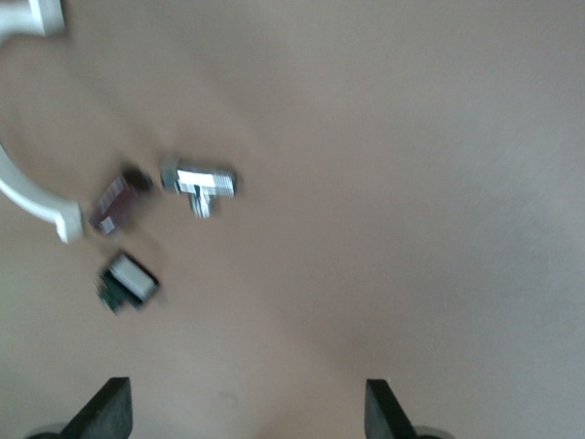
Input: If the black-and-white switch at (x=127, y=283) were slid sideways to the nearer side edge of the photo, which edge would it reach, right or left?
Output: left
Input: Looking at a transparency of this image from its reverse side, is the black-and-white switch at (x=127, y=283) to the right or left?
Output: right
